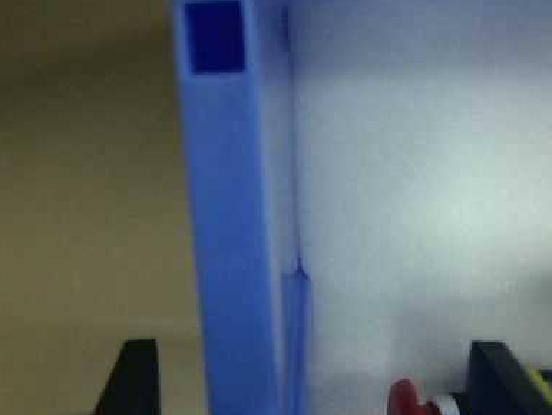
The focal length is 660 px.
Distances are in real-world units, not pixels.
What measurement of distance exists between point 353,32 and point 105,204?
110 mm

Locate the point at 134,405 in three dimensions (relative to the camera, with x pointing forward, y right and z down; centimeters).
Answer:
(12.2, -2.6, 3.6)

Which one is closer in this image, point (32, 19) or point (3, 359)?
point (32, 19)

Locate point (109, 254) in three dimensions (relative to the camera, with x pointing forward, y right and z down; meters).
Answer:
(0.248, -0.062, 0.018)

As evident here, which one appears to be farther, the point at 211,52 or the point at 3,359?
the point at 3,359

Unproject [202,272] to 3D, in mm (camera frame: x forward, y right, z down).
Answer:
(103, -11, 10)

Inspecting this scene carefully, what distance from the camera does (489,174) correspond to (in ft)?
0.677

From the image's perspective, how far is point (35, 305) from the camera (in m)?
0.255

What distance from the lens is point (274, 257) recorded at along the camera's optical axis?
106mm

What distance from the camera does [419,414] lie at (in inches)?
7.87

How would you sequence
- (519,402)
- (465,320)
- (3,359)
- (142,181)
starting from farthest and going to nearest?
(3,359) → (142,181) → (465,320) → (519,402)

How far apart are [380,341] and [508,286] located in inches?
1.72

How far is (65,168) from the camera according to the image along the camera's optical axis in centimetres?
24.1

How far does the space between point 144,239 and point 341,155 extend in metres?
0.084

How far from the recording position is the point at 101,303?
0.832 feet

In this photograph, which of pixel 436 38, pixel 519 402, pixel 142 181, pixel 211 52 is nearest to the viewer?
pixel 211 52

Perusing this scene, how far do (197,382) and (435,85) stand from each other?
0.142 m

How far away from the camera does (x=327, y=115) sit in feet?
0.669

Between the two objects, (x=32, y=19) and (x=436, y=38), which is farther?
(x=32, y=19)

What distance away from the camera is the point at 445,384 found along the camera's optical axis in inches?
8.78

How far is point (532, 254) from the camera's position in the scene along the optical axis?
8.33 inches

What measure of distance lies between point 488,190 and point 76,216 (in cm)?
14.5

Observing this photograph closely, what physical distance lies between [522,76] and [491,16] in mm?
20
